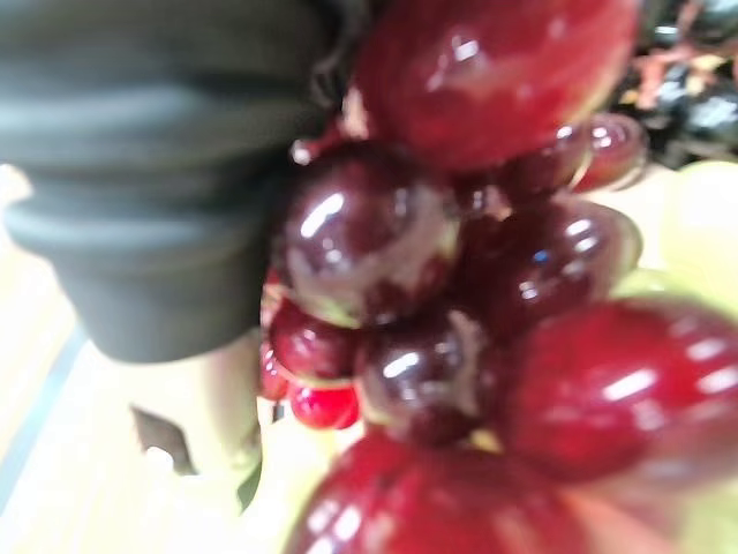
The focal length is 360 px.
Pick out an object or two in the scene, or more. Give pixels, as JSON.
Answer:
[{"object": "red grapes", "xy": [461, 347]}]

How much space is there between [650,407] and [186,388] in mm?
75

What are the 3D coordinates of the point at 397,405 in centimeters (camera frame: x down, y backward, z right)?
(2.1, -7.0, 0.9)

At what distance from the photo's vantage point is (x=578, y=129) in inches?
3.27

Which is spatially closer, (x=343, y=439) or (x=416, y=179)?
(x=416, y=179)

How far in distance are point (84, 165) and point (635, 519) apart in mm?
101

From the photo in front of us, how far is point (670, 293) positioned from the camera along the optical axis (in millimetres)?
64

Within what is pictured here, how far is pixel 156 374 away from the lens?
66 mm

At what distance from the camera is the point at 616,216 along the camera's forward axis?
0.249ft

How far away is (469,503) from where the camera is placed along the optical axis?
0.203ft

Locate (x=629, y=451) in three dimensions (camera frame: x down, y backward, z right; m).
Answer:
(0.023, -0.053, 0.040)

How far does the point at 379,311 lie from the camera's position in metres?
0.07

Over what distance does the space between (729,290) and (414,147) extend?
0.277 feet

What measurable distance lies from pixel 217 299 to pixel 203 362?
1.4cm

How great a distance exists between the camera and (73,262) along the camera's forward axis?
0.173ft

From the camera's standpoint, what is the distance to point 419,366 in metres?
0.07

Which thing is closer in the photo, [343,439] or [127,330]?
[127,330]
